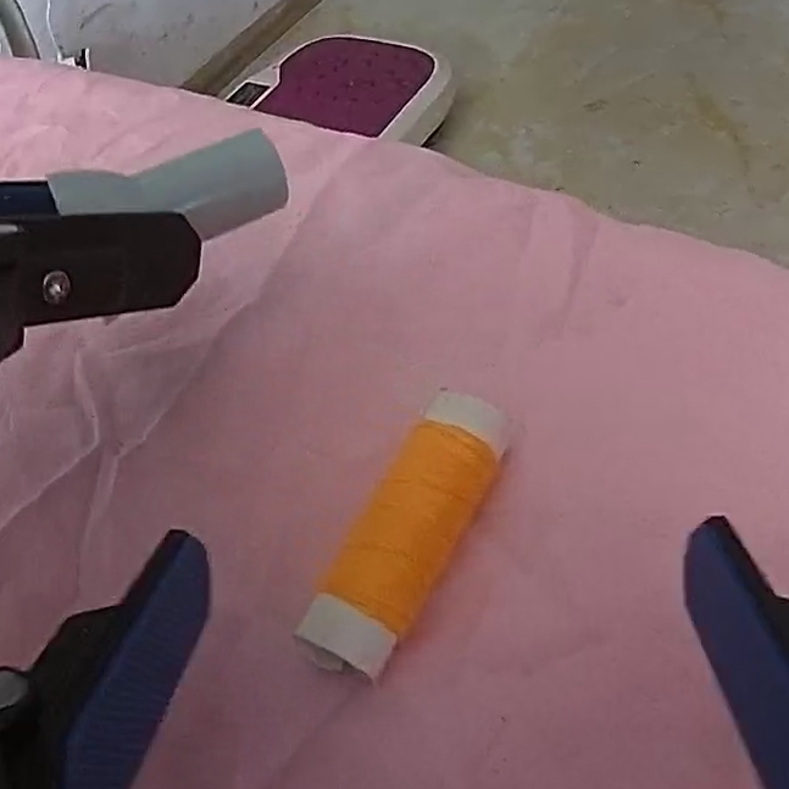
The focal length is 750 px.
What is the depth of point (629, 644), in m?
0.125
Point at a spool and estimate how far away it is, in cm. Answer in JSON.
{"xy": [400, 545], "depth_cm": 12.6}
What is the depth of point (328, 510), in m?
0.144
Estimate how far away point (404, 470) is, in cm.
13.6
